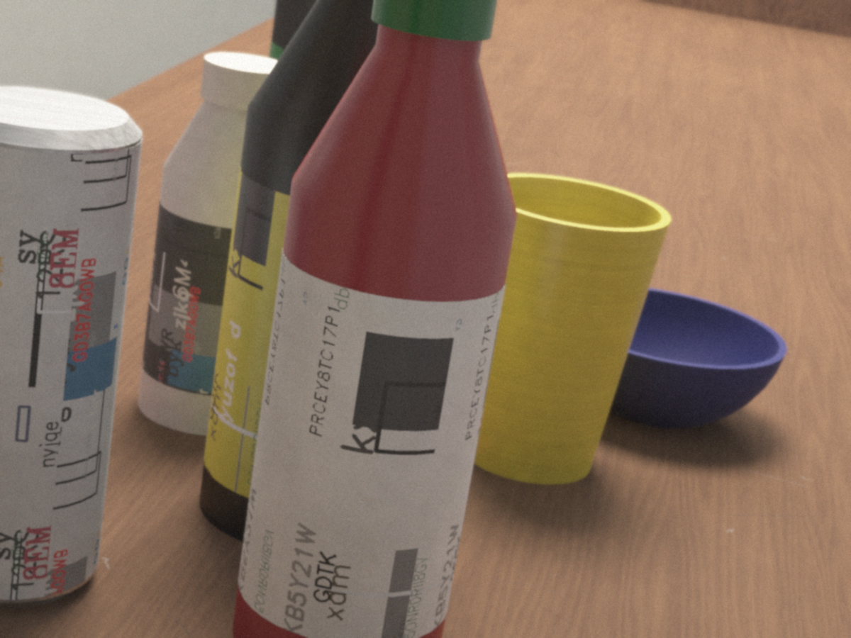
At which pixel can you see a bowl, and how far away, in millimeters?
[698,342], 714 millimeters

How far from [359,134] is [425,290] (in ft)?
0.13

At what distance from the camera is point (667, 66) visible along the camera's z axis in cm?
154.4

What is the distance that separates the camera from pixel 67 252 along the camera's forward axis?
428 millimetres

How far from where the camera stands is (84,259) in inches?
17.00

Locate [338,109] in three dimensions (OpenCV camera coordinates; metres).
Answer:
(-0.022, -0.052, 0.422)

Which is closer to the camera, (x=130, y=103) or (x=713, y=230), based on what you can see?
(x=713, y=230)

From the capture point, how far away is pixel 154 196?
0.87 meters

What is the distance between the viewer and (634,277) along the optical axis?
57.4 cm

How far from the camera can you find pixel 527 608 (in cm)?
50.8

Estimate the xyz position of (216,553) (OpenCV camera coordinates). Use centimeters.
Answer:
(-6.3, 7.0, 51.1)

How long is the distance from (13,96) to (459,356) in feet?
0.45

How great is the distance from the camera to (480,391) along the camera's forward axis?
1.435 feet

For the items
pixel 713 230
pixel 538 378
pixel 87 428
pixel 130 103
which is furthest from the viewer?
pixel 130 103

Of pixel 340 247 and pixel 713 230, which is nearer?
pixel 340 247

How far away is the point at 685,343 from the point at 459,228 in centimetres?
32.5

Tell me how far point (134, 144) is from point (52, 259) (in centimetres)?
3.6

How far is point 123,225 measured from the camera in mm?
441
